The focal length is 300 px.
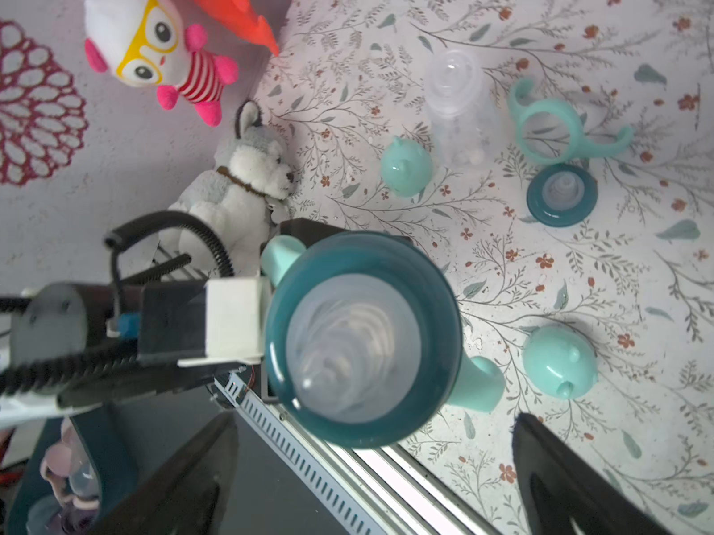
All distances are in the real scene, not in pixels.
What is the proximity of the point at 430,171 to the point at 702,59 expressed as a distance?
0.290 m

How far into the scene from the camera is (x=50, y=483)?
0.666m

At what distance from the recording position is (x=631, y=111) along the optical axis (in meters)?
0.304

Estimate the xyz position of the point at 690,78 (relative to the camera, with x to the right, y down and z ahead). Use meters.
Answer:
(0.344, -0.182, 0.283)

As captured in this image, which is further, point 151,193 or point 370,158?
point 151,193

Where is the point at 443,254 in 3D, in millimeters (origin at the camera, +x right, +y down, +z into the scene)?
(114, -17, 386)

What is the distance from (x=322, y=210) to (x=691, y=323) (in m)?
0.454

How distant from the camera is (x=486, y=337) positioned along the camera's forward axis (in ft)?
1.160

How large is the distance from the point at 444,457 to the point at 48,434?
0.822 meters

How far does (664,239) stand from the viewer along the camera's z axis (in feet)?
0.931

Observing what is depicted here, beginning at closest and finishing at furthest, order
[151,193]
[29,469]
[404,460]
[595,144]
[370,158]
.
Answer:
[595,144] → [404,460] → [370,158] → [151,193] → [29,469]

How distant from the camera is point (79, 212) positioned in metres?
0.547

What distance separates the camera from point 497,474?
337 mm

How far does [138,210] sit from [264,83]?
33.8 cm

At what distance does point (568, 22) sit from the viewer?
340 millimetres

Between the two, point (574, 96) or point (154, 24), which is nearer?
point (574, 96)

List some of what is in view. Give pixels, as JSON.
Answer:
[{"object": "clear nipple", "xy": [359, 339]}, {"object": "loose mint ring", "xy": [549, 129]}, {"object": "bare clear bottle", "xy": [456, 107]}]

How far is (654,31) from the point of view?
300 mm
